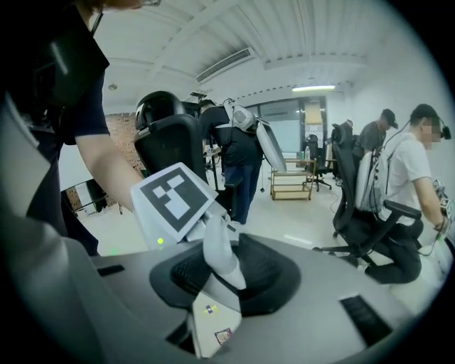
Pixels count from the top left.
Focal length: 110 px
Range to the wooden rack at x=288, y=181?
1. 1.51m
2. 2.25m
-> 2
Please compute the straight-line distance between point x=133, y=131 and the wooden rack at x=288, y=181.
1. 7.72m
2. 2.66m
3. 4.53m
4. 1.57m
-> 3
Does point x=280, y=129 lie beyond 5m of the camera?
1. Yes
2. No
-> 2
Work out which of point x=133, y=131 and point x=197, y=143 is closer to the camera.
1. point x=197, y=143
2. point x=133, y=131
-> 1
Work out which of point x=296, y=114 and point x=192, y=109 is closer to the camera.
1. point x=296, y=114
2. point x=192, y=109
-> 2
Looking at this photo, what's the depth of point x=221, y=94?
1. 3.10m
2. 2.06m
3. 4.65m
-> 1
Give me the range from the camera to point x=188, y=217.
1. 0.06m
2. 0.10m
3. 0.04m
-> 2
Say how far point x=188, y=217 is from point x=280, y=129.
1. 36.39m
2. 9.15m
3. 4.59m
4. 18.25m
-> 3
